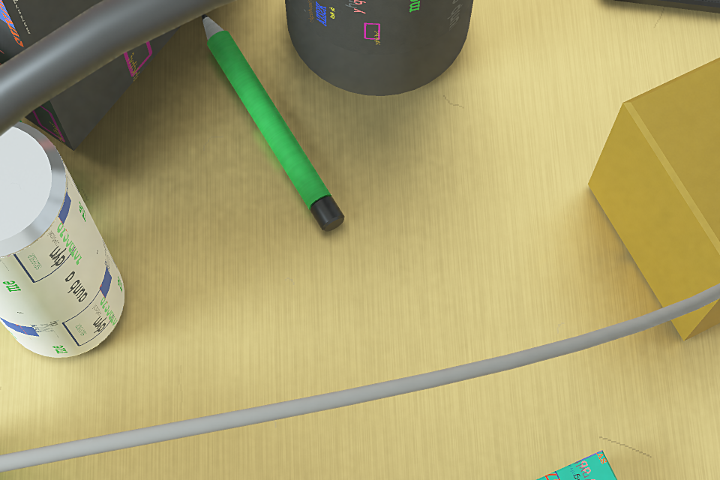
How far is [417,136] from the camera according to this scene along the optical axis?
1.991 feet

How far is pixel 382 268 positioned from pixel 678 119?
147 mm

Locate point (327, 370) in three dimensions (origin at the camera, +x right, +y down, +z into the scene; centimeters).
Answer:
(-1.4, 5.6, 56.8)

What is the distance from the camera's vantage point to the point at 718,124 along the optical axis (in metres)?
0.514

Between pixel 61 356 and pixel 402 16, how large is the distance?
0.672 feet

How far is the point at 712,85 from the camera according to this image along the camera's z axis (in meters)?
0.520

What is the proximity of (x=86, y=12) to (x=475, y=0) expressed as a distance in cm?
40.5

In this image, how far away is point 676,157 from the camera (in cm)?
50.9

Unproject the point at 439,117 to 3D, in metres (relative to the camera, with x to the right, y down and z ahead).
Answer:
(0.037, -0.057, 0.610)

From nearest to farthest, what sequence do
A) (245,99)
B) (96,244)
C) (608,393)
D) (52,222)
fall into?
(52,222), (96,244), (608,393), (245,99)

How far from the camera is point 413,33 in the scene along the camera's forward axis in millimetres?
564

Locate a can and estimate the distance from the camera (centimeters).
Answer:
[51,253], 46.6 centimeters

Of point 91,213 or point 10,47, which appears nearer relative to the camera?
point 10,47

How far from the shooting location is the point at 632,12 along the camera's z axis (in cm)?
63.1

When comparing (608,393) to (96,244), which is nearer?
(96,244)

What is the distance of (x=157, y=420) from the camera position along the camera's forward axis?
56.0 centimetres

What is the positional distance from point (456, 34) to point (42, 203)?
22.4 cm

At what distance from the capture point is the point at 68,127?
1.917 ft
